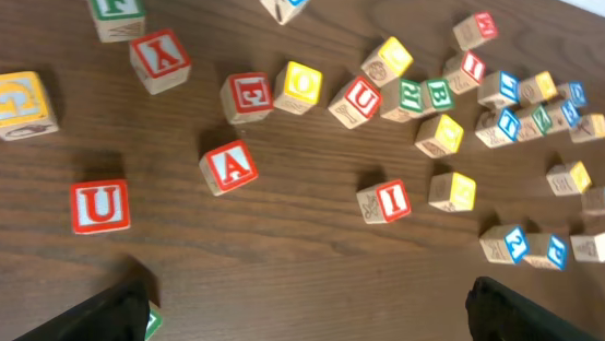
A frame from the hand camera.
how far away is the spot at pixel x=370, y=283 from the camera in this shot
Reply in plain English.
I'd say 12.3 inches.
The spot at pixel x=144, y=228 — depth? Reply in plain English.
Maybe 9.7 inches.
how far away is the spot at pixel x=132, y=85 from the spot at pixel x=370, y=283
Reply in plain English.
Around 9.9 inches.
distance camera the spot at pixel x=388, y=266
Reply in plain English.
It's 12.8 inches away.
